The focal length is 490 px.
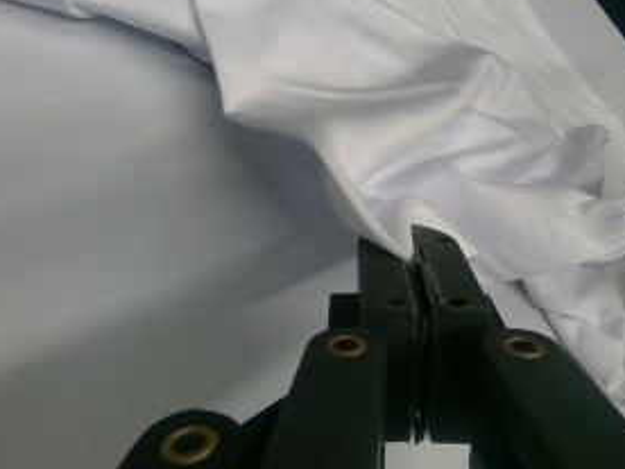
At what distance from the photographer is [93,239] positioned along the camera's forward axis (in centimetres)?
11.6

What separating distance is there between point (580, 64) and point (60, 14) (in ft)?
1.131

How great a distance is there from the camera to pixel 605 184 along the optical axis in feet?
0.892

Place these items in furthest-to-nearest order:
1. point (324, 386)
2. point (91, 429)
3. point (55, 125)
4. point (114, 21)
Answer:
point (114, 21)
point (55, 125)
point (91, 429)
point (324, 386)

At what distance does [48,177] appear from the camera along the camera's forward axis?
0.387 feet

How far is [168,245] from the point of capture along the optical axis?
0.124 metres

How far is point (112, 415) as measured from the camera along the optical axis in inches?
4.00

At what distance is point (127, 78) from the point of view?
0.464 feet

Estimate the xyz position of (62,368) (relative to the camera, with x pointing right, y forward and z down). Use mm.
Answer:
(-49, 101, 26)

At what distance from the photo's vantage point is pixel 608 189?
27.2cm

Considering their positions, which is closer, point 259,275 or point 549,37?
point 259,275

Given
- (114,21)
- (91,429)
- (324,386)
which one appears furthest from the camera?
(114,21)

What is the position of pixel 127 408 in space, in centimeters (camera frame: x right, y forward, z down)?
(-3.7, 10.4, 3.6)

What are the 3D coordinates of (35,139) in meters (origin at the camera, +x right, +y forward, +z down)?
(-0.064, 0.121, -0.022)

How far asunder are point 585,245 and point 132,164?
14.4cm

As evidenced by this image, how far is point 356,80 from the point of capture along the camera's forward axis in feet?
0.541

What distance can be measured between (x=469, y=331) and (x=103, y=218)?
88mm

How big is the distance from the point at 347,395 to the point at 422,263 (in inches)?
1.73

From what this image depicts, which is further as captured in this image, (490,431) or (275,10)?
(275,10)

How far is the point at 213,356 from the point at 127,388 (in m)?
0.019

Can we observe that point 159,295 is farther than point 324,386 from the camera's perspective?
Yes

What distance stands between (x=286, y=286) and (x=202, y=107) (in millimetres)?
59

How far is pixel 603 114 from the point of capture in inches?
12.52
